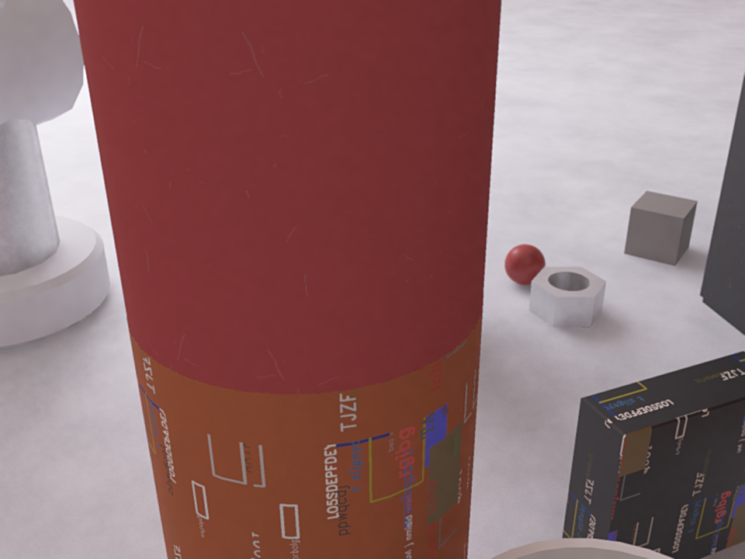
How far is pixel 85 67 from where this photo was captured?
0.544 ft

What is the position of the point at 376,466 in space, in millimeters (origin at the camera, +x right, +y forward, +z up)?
(1, 184, -41)

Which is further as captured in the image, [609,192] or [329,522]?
[609,192]

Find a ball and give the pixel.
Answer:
[524,263]

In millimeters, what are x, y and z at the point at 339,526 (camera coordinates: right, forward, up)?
(-7, 189, -56)

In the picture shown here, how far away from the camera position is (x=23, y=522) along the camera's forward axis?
0.354 m

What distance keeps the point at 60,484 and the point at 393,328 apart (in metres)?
0.264

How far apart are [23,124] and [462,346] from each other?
36.1 centimetres

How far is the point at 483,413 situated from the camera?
418 mm

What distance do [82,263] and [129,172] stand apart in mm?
355

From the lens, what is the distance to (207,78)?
0.466 ft

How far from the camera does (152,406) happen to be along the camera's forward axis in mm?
193

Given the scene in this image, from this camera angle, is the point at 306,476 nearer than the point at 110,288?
Yes

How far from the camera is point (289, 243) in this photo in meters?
0.155

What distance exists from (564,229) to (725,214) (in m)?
0.143

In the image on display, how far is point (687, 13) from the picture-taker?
1338 millimetres

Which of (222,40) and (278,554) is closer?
(222,40)

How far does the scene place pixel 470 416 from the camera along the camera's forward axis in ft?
0.677
